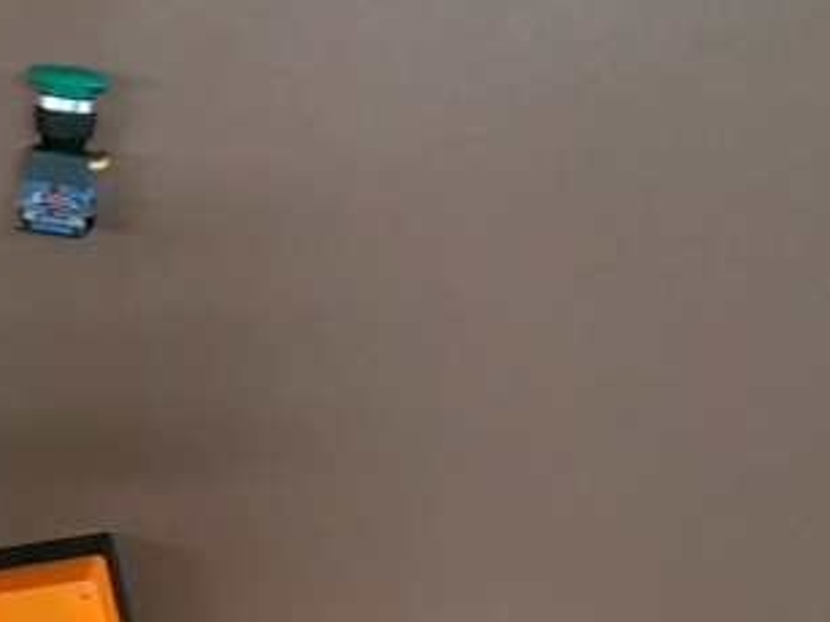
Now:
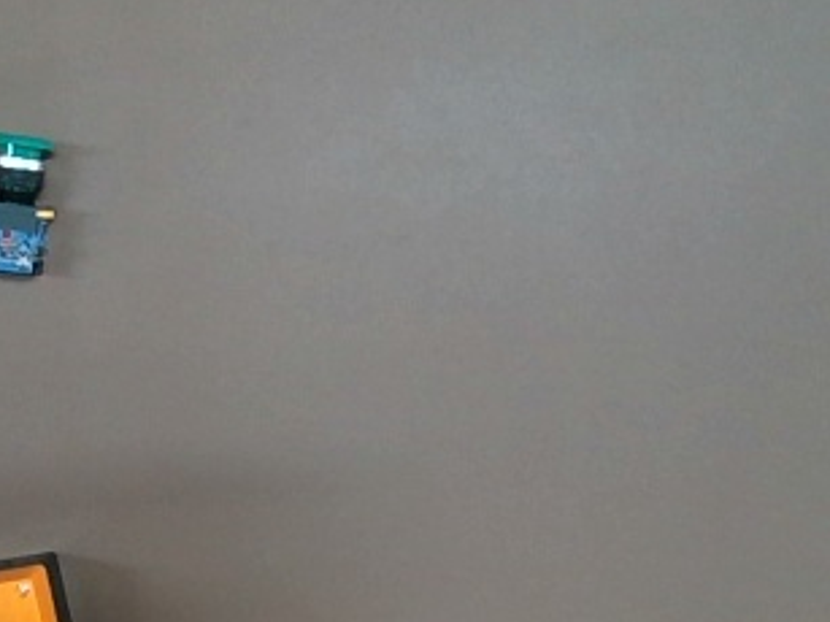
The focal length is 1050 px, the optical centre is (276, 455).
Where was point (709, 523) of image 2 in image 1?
[819, 506]
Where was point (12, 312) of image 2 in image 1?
[61, 275]
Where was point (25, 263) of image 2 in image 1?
[76, 223]
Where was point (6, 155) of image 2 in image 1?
[52, 96]
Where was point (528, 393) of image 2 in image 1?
[637, 368]
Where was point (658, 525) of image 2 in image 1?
[764, 509]
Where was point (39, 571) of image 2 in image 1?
[98, 566]
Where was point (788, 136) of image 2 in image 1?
out of view
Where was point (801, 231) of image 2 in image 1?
out of view
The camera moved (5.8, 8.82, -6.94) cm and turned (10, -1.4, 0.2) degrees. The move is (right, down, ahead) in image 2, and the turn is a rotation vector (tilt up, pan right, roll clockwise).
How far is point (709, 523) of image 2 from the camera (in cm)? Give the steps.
In image 1: (819, 506)
Lens distortion: small
Without the rotation = (819, 506) rotated by (-10, 1.4, -0.2) degrees = (866, 693)
Disparity in y = 693 - 523 = 170 px
Pixels from centre = 693 - 455 = 238 px
Depth = (focal length * move down - pixels from centre * move ahead) / disparity = (1050 * 8.82 - 238 * (-6.94)) / 170 = (9261 - (-1651.72)) / 170 = 10912.72 / 170 = 64.2 cm
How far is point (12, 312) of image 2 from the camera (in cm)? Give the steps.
In image 1: (61, 275)
Lens distortion: small
Without the rotation = (61, 275) rotated by (-10, 1.4, -0.2) degrees = (90, 461)
Disparity in y = 461 - 312 = 149 px
Pixels from centre = 461 - 455 = 6 px
Depth = (focal length * move down - pixels from centre * move ahead) / disparity = (1050 * 8.82 - 6 * (-6.94)) / 149 = (9261 - (-41.64)) / 149 = 9302.64 / 149 = 62.4 cm
